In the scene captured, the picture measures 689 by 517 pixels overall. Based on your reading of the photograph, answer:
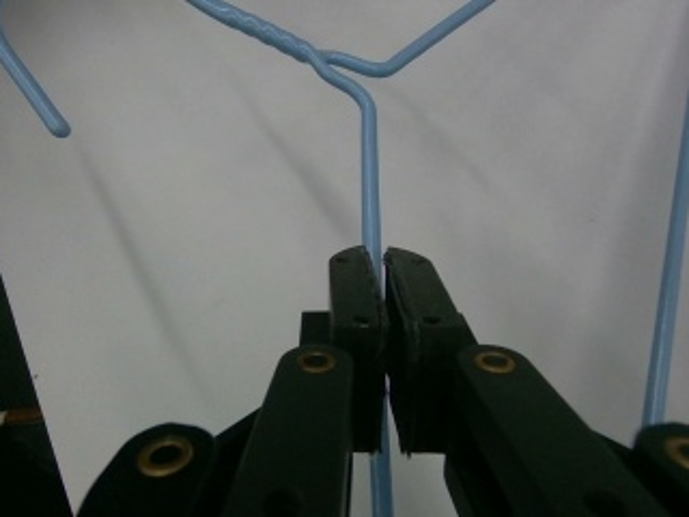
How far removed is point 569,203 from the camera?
161 mm

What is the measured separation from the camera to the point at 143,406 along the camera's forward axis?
15.6 cm

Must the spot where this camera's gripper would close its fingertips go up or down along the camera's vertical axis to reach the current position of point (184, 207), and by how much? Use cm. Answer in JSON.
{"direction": "up", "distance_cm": 2.6}

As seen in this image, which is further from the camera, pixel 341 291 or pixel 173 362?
pixel 173 362

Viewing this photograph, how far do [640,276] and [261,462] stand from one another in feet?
0.468

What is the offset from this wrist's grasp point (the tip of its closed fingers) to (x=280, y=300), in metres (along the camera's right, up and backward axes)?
(-0.029, -0.008, -0.050)

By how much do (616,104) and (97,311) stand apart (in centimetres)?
20.7

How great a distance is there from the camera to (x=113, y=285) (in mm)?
175

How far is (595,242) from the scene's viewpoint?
15.5 centimetres

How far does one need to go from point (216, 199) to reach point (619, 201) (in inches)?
5.71

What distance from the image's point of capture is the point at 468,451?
67 millimetres

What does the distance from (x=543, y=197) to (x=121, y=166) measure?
0.552 feet

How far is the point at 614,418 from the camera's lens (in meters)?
0.134

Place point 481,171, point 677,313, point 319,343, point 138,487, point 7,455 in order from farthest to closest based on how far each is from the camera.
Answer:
1. point 7,455
2. point 481,171
3. point 677,313
4. point 319,343
5. point 138,487

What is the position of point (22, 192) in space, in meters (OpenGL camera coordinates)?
(-0.141, 0.029, -0.200)

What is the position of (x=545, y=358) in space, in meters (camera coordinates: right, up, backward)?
(0.061, -0.030, -0.143)

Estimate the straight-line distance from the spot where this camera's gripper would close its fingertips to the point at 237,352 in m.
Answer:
0.067

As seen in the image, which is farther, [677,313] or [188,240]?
[188,240]

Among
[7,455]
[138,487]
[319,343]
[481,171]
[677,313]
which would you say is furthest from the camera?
[7,455]

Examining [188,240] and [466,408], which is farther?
[188,240]

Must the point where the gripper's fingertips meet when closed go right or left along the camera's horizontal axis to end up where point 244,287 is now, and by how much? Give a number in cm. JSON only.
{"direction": "left", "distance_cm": 4.2}

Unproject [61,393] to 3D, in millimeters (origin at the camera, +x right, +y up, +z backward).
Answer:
(-100, -47, -162)

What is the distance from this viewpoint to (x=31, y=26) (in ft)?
0.795

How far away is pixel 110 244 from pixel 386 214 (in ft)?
0.357

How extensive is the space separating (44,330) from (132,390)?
0.046 m

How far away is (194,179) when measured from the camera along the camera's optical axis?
0.618 ft

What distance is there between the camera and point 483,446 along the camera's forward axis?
59 mm
